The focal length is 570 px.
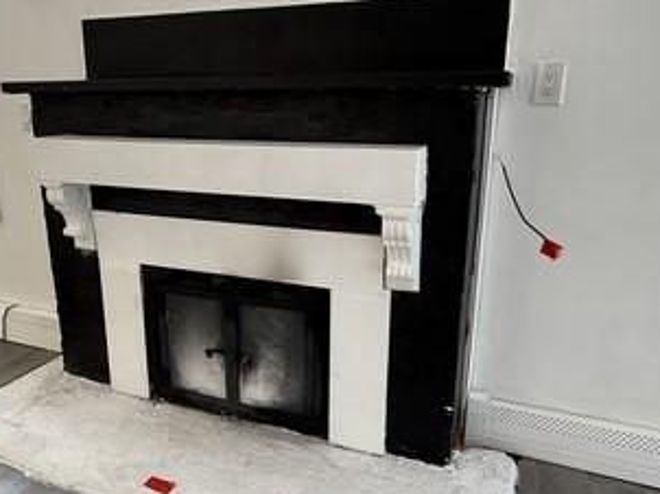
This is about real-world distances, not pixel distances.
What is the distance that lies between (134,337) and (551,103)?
1743 millimetres

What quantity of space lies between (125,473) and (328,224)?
1079mm

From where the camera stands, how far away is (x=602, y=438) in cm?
203

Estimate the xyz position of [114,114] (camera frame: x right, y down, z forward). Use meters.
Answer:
(-0.78, -0.47, 1.96)

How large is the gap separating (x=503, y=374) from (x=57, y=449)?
163 centimetres

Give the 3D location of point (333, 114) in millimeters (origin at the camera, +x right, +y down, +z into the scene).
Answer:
(1, -402, 1725)

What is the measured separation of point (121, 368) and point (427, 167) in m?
1.49

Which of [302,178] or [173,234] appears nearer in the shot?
[302,178]

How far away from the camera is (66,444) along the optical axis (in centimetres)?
199

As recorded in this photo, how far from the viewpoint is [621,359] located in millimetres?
1989

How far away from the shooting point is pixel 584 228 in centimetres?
192

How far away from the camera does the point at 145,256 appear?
2.12m

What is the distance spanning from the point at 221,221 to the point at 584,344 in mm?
1320

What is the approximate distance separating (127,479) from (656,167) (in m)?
1.95

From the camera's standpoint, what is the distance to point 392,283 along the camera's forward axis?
5.86 ft

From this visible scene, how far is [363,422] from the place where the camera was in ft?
6.50

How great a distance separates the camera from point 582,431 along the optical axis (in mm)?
2041

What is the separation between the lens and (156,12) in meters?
2.20

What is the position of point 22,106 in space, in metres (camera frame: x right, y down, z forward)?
(-1.42, -0.65, 2.50)

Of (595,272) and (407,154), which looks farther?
(595,272)
